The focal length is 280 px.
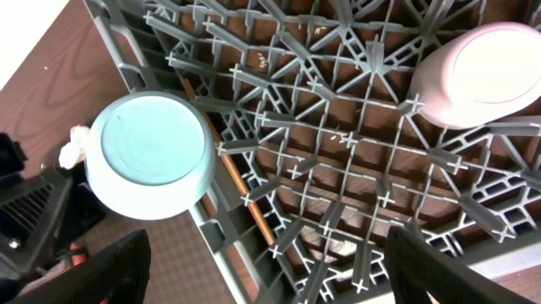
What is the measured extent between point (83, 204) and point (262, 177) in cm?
20.6

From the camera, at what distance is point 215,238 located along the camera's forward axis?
0.893 ft

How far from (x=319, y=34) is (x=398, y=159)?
15.7 centimetres

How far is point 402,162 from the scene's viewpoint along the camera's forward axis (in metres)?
0.28

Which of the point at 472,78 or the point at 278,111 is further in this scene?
the point at 278,111

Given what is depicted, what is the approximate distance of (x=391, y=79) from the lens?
0.902 ft

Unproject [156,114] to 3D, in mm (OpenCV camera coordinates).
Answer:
(-96, -31, 236)

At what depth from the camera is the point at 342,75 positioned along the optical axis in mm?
292

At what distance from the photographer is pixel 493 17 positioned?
0.793 feet

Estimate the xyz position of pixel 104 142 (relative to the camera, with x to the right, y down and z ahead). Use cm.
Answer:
(-12.9, -0.7, 21.6)

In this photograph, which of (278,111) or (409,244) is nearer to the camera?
(409,244)

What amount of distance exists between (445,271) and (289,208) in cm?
27.3

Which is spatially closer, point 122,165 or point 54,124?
point 122,165

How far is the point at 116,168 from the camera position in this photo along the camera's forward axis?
0.21 metres

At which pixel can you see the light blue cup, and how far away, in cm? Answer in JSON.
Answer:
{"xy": [149, 156], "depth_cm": 22.3}

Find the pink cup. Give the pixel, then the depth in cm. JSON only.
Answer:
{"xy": [482, 72], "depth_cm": 17.0}

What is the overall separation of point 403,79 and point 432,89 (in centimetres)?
7.7

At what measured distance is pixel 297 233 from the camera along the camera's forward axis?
284 mm

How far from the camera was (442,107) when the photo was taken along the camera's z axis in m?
0.20
